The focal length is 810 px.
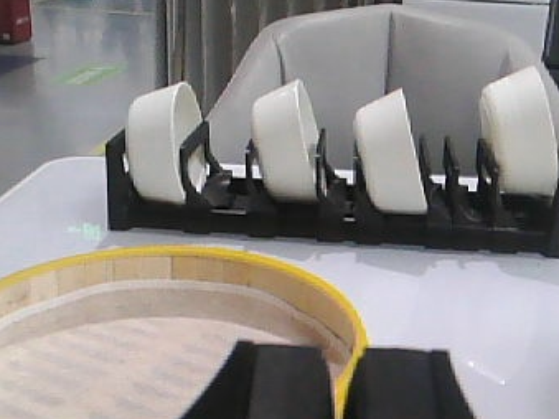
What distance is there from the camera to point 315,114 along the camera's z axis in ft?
3.409

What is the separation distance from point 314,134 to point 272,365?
2.211 feet

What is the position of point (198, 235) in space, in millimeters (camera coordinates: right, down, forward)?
(-71, 23, 723)

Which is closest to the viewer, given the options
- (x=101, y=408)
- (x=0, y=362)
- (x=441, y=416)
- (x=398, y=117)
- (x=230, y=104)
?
(x=441, y=416)

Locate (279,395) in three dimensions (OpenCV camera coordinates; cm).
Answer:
(0.0, 2.3, 9.9)

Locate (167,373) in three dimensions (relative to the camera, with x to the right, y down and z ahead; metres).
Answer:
(-0.063, 0.092, 0.461)

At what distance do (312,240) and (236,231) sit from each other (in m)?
0.068

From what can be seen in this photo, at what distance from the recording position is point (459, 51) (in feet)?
3.394

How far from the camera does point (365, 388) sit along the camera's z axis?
101 millimetres

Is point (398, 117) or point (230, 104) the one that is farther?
point (230, 104)

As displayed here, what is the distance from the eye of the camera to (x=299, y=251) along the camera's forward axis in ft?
2.279

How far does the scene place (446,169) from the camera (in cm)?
79.2

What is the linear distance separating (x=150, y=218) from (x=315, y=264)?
0.522 ft

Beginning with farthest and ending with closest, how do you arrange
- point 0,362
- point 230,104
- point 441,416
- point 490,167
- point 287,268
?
point 230,104 → point 490,167 → point 287,268 → point 0,362 → point 441,416

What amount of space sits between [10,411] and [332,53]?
0.726 meters

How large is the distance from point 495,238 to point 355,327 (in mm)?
299

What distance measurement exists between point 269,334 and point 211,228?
0.235 metres

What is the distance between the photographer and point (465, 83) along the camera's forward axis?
1031 millimetres

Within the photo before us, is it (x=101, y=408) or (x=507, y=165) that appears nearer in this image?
(x=101, y=408)

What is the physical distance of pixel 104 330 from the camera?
1.652 feet

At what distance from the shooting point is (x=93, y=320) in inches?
20.13

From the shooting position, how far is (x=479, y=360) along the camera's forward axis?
0.527 metres

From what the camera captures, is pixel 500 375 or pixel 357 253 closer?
pixel 500 375
